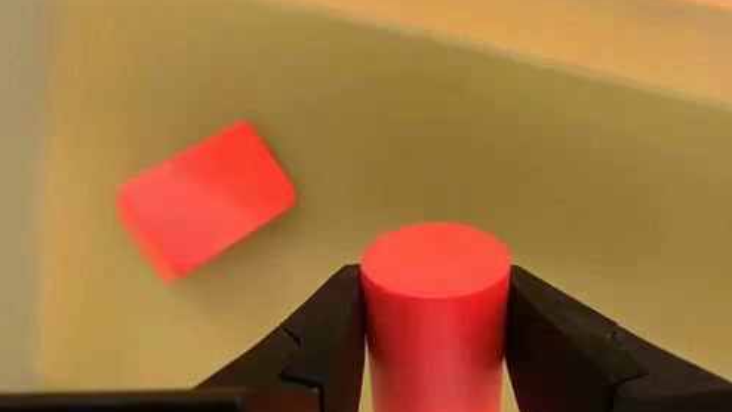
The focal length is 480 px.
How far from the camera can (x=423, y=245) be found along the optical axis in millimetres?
110

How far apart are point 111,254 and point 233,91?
0.078m

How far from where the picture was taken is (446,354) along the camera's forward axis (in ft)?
0.316

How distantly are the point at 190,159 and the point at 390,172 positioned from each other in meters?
0.060

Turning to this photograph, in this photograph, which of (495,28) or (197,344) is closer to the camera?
(495,28)

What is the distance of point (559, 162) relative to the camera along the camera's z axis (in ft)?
0.459

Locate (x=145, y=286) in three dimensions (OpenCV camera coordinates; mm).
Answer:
(-80, 30, 182)

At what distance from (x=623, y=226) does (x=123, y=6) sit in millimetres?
172

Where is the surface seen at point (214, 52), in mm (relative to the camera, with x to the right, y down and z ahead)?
(-48, -49, 158)

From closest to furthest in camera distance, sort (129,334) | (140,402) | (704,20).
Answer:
(140,402), (704,20), (129,334)

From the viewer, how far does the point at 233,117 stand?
6.35 inches

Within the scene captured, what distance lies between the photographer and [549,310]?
79 mm

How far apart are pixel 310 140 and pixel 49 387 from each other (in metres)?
0.148

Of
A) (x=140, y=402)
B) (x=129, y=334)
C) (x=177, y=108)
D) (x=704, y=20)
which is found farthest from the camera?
(x=129, y=334)

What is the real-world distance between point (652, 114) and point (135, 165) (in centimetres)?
16.6

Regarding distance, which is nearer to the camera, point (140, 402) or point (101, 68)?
point (140, 402)

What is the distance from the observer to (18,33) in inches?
6.70

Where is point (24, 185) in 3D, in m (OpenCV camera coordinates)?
(-0.122, -0.007, 0.180)

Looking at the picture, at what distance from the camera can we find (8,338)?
19.5cm

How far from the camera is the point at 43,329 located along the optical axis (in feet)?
0.621

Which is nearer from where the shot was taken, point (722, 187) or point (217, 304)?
point (722, 187)

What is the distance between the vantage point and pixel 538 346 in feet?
0.261

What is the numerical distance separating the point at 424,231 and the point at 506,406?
0.272 ft
